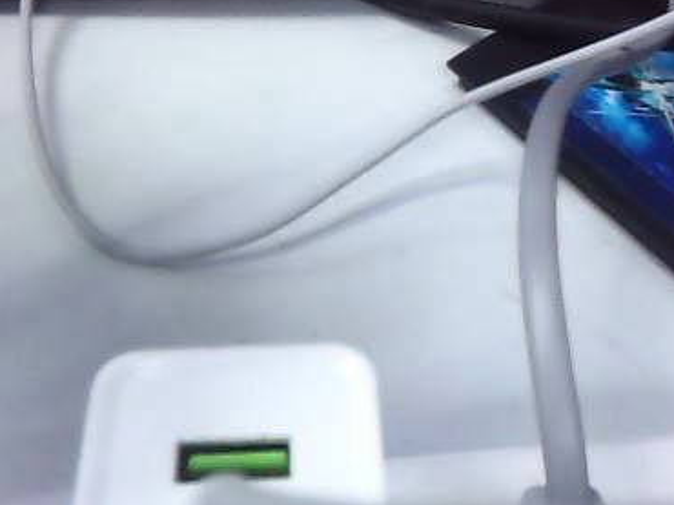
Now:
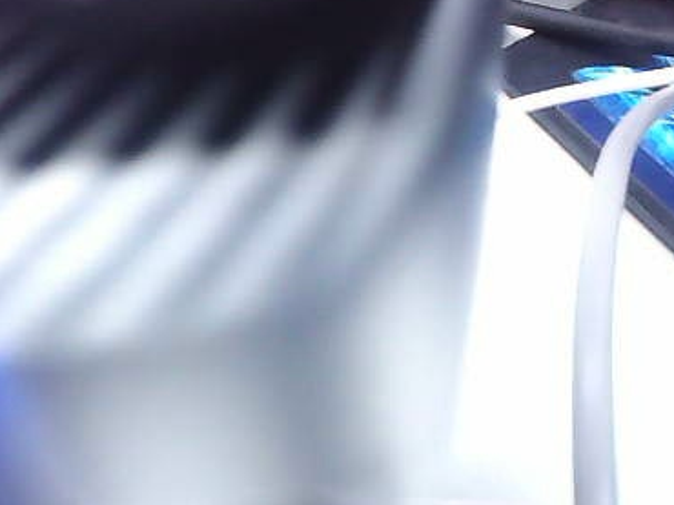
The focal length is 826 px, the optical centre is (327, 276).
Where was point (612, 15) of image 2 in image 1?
[572, 11]
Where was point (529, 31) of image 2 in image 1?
[488, 31]
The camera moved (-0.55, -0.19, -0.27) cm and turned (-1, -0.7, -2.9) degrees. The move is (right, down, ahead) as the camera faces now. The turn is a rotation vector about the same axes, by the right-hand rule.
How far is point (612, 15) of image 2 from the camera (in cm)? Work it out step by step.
Match in image 1: (572, 11)
Lens distortion: small
Corrected for the turn = (572, 11) rotated by (1, 0.7, 2.9) degrees = (598, 7)
Disparity in x = 598 - 612 = -14 px
Pixels from centre = 598 - 327 = 271 px
Depth = (focal length * move right - pixels from centre * move ahead) / disparity = (826 * (-0.55) - 271 * (-0.27)) / (-14) = (-454.3 - (-73.17)) / (-14) = -381.13 / (-14) = 27.2 cm
